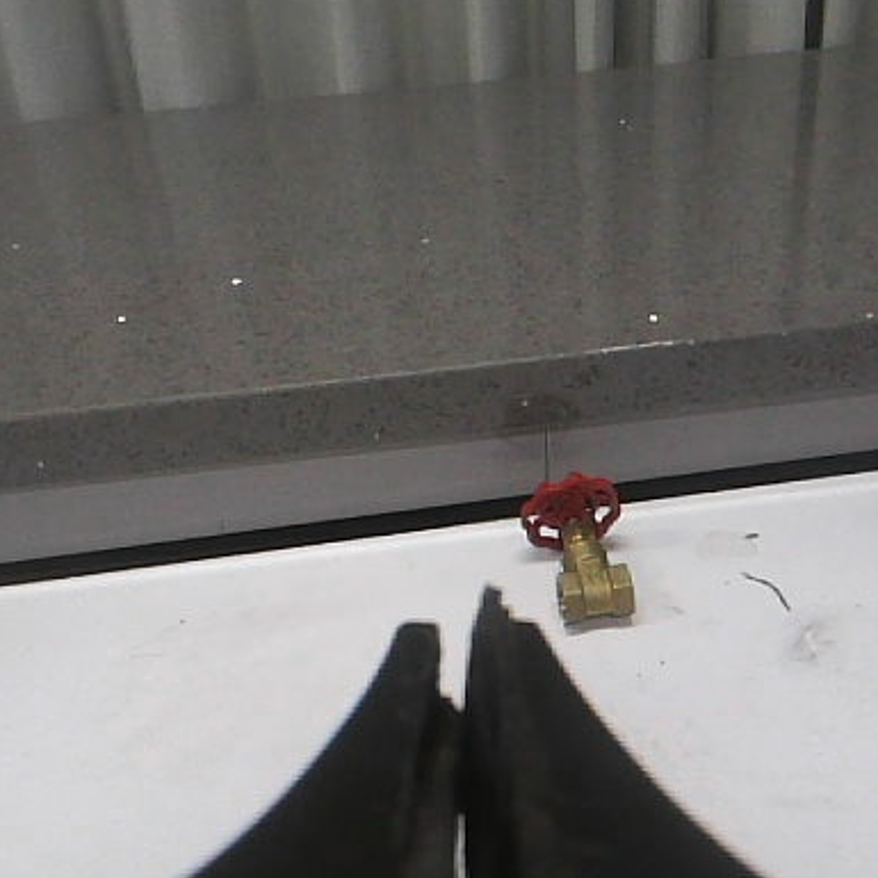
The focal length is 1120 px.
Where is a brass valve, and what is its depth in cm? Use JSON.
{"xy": [596, 589], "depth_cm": 52.0}
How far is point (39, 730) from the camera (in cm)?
49.3
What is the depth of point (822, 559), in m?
0.563
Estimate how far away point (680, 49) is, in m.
1.144
